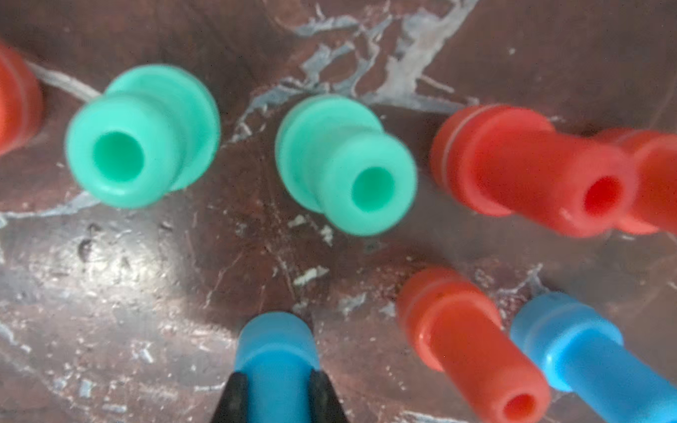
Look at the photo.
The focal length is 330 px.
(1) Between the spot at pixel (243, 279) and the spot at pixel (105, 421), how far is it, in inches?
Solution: approximately 3 in
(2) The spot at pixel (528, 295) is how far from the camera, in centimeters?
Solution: approximately 13 cm
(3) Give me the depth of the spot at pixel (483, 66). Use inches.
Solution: approximately 4 in
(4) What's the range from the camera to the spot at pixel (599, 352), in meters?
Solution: approximately 0.12 m
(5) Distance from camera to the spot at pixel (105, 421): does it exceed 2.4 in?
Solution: yep
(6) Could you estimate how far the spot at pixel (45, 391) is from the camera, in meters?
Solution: approximately 0.10 m
